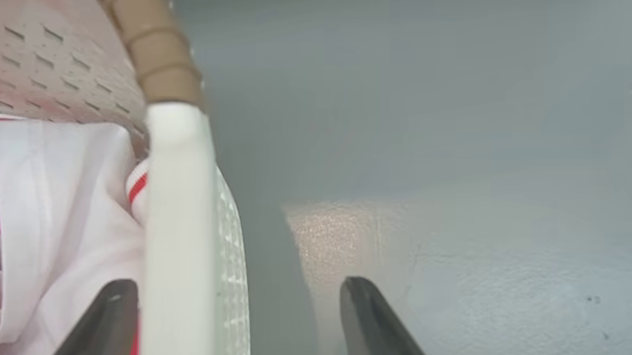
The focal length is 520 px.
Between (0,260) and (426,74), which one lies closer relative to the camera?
(0,260)

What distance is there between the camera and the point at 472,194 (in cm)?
21.8

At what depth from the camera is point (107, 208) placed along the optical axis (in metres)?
0.146

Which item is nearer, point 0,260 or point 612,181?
point 0,260

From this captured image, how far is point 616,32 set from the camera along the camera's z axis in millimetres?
240

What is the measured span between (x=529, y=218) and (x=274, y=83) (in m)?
0.117

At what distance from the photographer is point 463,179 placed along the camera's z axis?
219 millimetres

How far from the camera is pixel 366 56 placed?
234 millimetres

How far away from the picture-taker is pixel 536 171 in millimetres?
222

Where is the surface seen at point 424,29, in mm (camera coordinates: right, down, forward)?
(45, -60, 239)

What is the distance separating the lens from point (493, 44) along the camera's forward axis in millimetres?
238

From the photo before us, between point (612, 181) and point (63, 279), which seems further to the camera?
point (612, 181)

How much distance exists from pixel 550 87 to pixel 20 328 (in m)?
0.224

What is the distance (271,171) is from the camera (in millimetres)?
212

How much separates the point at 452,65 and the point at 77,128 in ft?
0.500

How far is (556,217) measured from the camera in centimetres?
21.6

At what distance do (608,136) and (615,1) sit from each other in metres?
0.059

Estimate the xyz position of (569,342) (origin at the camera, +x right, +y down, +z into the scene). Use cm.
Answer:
(9.8, 6.4, 20.1)

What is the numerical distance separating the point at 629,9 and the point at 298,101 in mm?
142

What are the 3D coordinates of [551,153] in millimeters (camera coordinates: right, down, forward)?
(94, -8, 224)

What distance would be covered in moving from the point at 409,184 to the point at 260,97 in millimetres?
71
